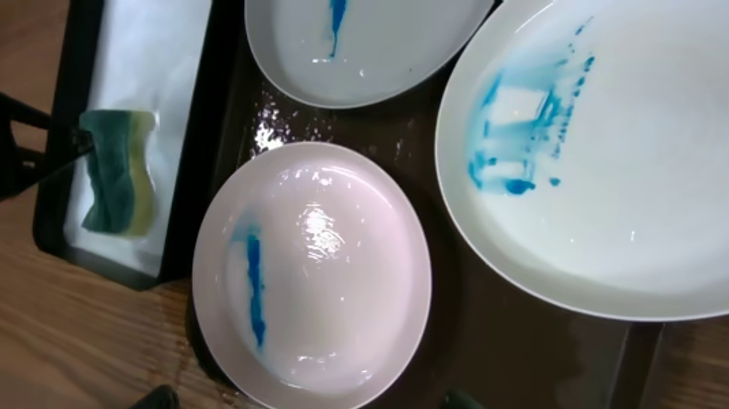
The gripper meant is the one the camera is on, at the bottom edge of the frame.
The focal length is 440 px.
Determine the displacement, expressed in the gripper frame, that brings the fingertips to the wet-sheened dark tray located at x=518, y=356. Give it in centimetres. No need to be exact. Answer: right 12 centimetres, then down 9 centimetres, then forward 13 centimetres
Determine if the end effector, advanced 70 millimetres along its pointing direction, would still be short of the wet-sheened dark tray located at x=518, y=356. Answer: yes
